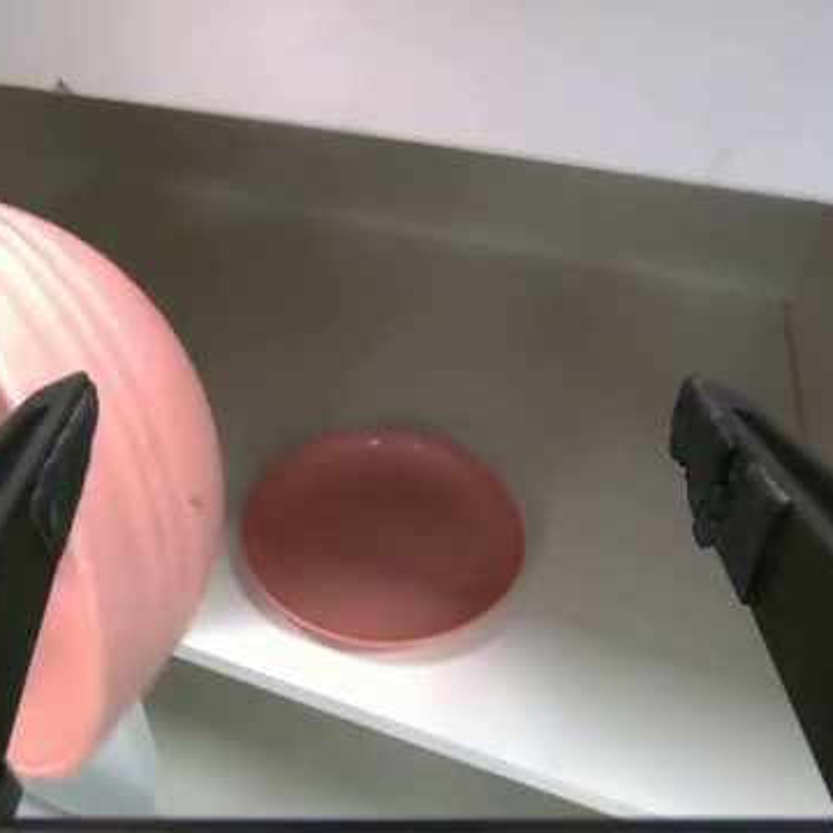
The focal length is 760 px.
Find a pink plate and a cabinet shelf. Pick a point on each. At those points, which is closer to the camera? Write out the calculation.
Pink plate: at (382, 537), depth ≈ 43.1 cm
Cabinet shelf: at (642, 672), depth ≈ 36.6 cm
Comparison: 36.6 < 43.1
Closer: cabinet shelf
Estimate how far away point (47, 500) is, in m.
0.100
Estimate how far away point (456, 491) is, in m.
0.455
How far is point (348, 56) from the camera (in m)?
0.158
